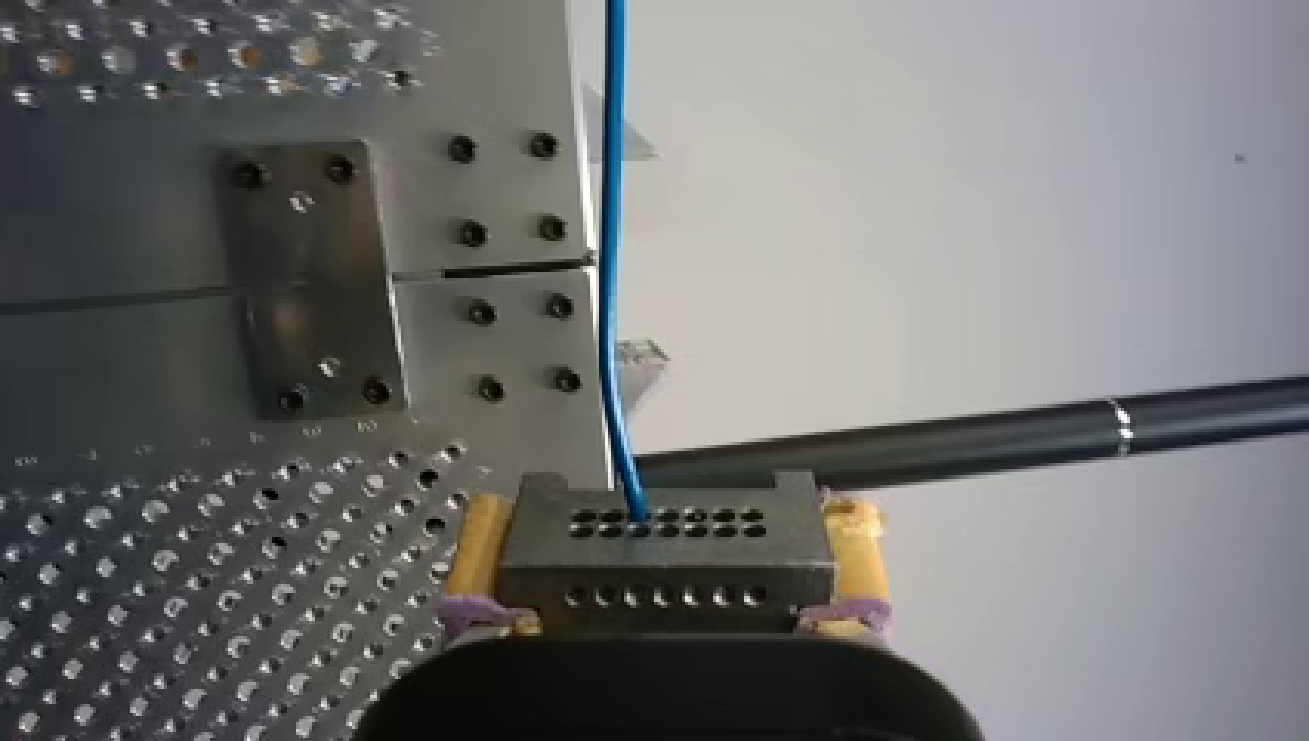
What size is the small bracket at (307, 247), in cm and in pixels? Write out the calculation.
Physical size: about 9.7 cm
Edges: (292, 145), (332, 414)
Size in the image = sqrt((332 - 292)^2 + (414 - 145)^2) = 272 px
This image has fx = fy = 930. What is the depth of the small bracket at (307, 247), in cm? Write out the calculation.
Depth = focal length * physical size / size in the image = 930 * 9.7 / 272 = 33.2 cm
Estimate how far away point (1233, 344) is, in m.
0.46
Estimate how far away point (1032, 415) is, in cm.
45.0
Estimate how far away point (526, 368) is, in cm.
36.5
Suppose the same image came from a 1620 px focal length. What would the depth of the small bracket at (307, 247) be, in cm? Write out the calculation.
Depth = focal length * physical size / size in the image = 1620 * 9.7 / 272 = 57.8 cm
